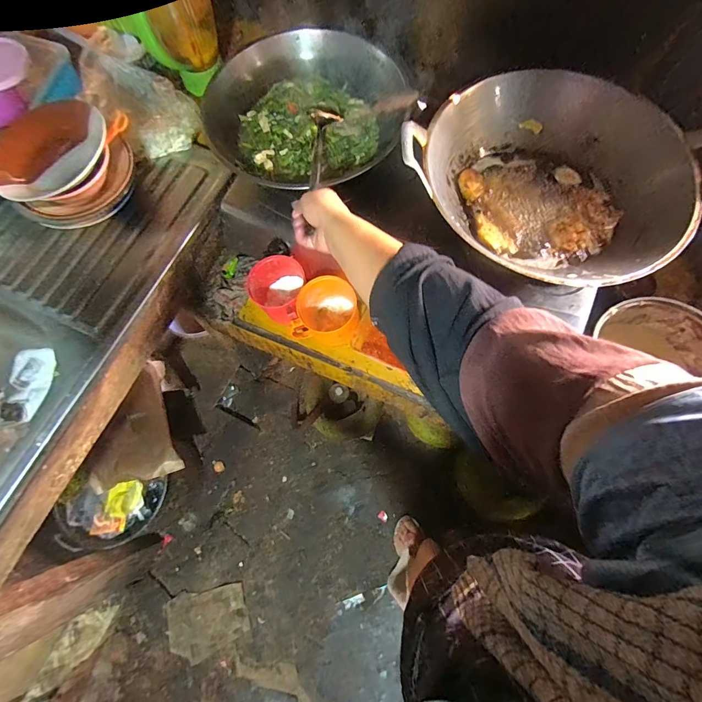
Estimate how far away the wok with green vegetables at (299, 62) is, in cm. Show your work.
Endpoints: (200, 118), (402, 118)
True span ≈ 36.2 cm
Span in the image = 402 − 200 = 202 px
Focal length ≈ 370 px
Depth = focal length × true span / span in the image = 370 × 36.2 / 202 = 66.3 cm
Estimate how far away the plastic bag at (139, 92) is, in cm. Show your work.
Endpoints: (80, 54), (192, 146)
True span ≈ 29.5 cm
Span in the image = √((192 − 80)² + (146 − 54)²) = 145 px
Depth = focal length × true span / span in the image = 370 × 29.5 / 145 = 75.3 cm
